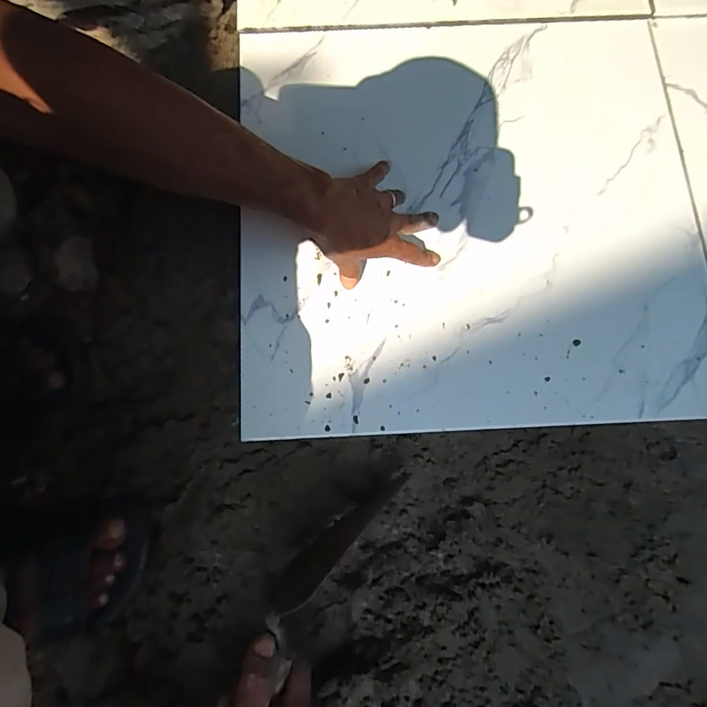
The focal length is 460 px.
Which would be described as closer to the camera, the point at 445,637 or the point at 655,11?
the point at 445,637

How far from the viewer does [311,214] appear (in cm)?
34.8

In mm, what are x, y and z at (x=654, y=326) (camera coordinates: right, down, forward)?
(304, -29, 482)

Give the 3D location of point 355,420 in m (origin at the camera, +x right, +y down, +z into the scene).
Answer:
(0.001, 0.064, 0.460)

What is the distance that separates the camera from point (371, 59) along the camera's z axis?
52.2 centimetres

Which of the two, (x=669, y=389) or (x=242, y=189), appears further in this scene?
(x=669, y=389)

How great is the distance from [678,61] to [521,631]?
642 millimetres

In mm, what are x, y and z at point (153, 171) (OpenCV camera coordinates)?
(-131, -120, 287)

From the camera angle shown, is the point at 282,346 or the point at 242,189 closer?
the point at 242,189

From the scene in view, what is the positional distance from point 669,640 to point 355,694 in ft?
0.936

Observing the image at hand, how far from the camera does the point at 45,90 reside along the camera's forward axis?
23.0cm

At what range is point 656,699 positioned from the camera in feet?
1.440

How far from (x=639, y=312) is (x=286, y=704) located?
468 mm

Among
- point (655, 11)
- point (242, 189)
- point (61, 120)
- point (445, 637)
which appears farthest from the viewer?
point (655, 11)

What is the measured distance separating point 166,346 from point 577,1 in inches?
24.60

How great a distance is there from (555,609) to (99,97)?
538 mm

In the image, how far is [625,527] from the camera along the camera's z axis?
0.463 m

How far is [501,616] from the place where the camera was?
1.444 feet

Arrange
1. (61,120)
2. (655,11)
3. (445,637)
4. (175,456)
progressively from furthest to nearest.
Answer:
(655,11) → (175,456) → (445,637) → (61,120)

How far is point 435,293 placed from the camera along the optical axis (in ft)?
1.589

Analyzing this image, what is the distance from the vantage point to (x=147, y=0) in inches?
18.69

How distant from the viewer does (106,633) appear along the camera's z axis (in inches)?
17.71

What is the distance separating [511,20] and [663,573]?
615mm
